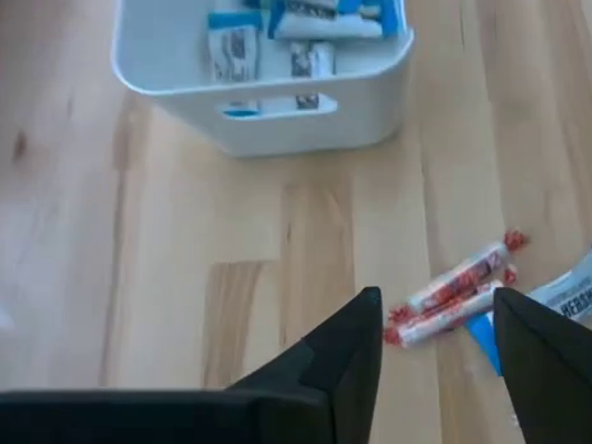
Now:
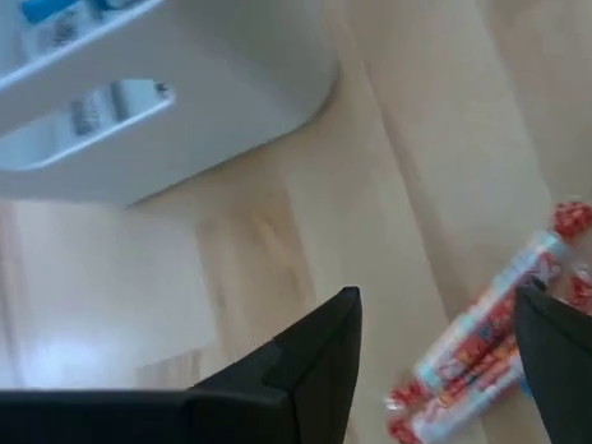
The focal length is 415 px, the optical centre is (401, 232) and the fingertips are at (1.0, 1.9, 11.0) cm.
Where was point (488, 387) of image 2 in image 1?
[447, 316]
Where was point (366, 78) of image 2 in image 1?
[418, 131]
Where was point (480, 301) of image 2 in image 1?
[454, 269]
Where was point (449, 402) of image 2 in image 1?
[424, 320]
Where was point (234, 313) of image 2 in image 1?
[295, 245]
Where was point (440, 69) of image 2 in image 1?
[461, 139]
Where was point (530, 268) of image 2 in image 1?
[485, 257]
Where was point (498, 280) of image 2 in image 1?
[467, 260]
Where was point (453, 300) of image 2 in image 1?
[437, 267]
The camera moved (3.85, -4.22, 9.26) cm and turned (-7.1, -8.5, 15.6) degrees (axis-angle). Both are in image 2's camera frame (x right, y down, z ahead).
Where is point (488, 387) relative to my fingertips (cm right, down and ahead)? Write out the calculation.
Match in image 1: (447, 316)
Lens distortion: small
Corrected for the turn = (447, 316) rotated by (7.1, 8.5, -15.6) degrees = (523, 242)
Disparity in y = 242 - 387 = -145 px
Pixels from centre = 242 - 232 = 10 px
Depth = (focal length × move down - pixels from centre × move ahead) / disparity = (415 × (-4.22) - 10 × 9.26) / (-145) = (-1751.3 - 92.6) / (-145) = -1843.9 / (-145) = 12.7 cm
Right of the camera = (x - centre x) × depth / focal length = (488 - 401) × 12.7 / 415 = 2.7 cm
Down from the camera = (y - centre y) × depth / focal length = (387 - 232) × 12.7 / 415 = 4.7 cm
From the fingertips = (right, down, depth) - fingertips = (2.7, 4.7, 12.7) - (1.0, 1.9, 11.0) = (1.7, 2.8, 1.7) cm
Between the fingers? no
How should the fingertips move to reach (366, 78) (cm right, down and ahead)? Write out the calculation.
Match in image 1: (418, 131)
Lens distortion: small
Corrected for the turn = (418, 131) rotated by (7.1, 8.5, -15.6) degrees = (445, 64)
Disparity in x = 445 - 366 = 79 px
Pixels from centre = 445 - 401 = 44 px
Depth = (focal length × move right - pixels from centre × move ahead) / disparity = (415 × 3.85 - 44 × 9.26) / 79 = (1597.75 - 407.44) / 79 = 1190.31 / 79 = 15.1 cm
Right of the camera = (x - centre x) × depth / focal length = (366 - 401) × 15.1 / 415 = -1.3 cm
Down from the camera = (y - centre y) × depth / focal length = (78 - 232) × 15.1 / 415 = -5.6 cm
From the fingertips = (right, down, depth) - fingertips = (-1.3, -5.6, 15.1) - (1.0, 1.9, 11.0) = (-2.3, -7.5, 4.1) cm
Between the fingers? no
